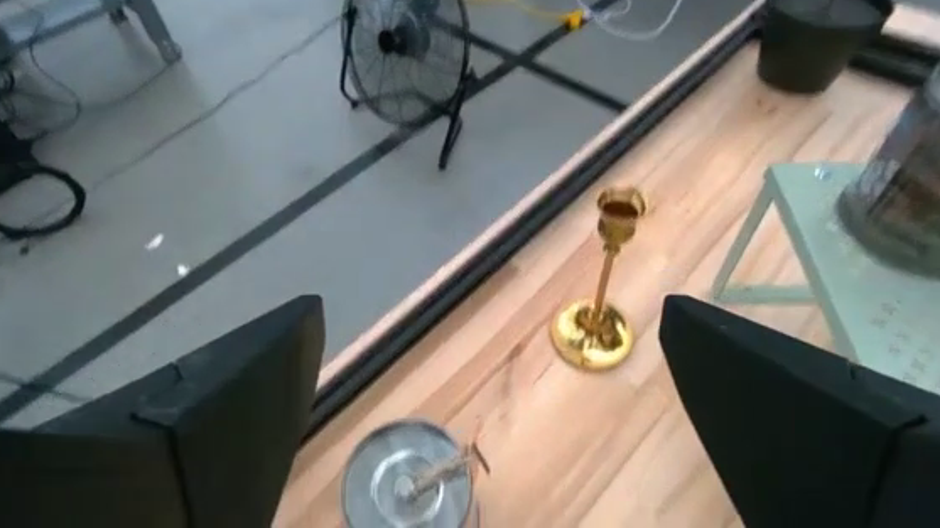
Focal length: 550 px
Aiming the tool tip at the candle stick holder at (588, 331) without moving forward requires 102 millimetres to the right and 173 millimetres down.
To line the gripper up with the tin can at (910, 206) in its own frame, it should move 228 millimetres to the right and 29 millimetres down.
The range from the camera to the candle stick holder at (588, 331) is 442 millimetres.
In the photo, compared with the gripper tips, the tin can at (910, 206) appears higher.
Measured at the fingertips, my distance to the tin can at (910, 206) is 287 millimetres.
